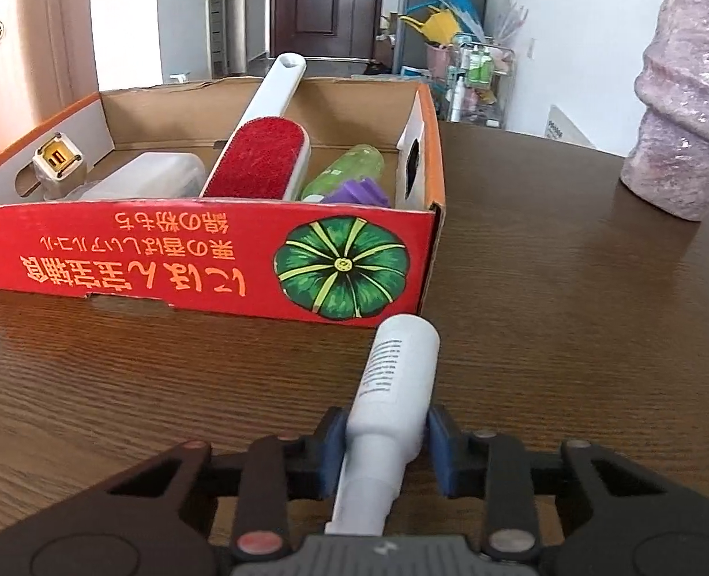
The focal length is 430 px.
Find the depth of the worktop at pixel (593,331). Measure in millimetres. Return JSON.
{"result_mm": 220}
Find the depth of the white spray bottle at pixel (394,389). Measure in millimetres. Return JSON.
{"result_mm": 137}
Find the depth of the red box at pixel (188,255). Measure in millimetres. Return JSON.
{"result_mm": 192}
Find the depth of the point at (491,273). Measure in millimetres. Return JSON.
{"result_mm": 256}
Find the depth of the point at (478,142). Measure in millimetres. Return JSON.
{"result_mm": 424}
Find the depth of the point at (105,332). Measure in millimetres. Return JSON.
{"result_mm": 208}
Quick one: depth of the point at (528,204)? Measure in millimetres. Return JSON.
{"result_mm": 327}
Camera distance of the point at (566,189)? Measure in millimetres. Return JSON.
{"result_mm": 357}
